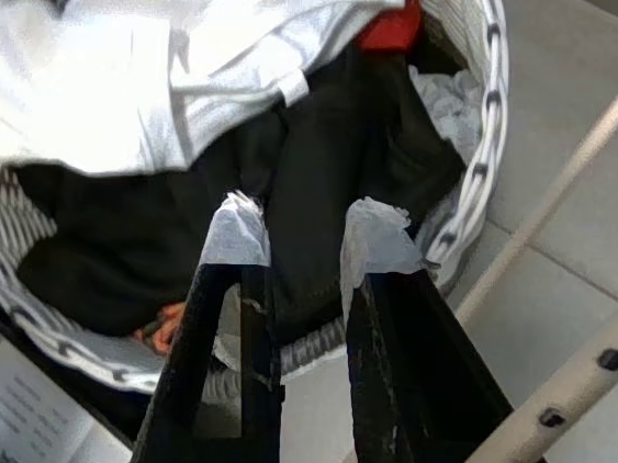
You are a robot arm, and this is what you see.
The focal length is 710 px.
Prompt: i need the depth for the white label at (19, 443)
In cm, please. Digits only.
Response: 50.3

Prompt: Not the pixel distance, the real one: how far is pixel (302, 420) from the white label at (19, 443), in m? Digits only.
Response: 0.296

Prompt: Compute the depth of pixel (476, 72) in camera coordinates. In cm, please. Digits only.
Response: 47.8

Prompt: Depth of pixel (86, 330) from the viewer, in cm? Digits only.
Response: 45.3

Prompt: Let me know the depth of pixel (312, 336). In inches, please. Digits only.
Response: 15.4

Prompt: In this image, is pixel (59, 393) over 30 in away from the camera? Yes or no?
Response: No.

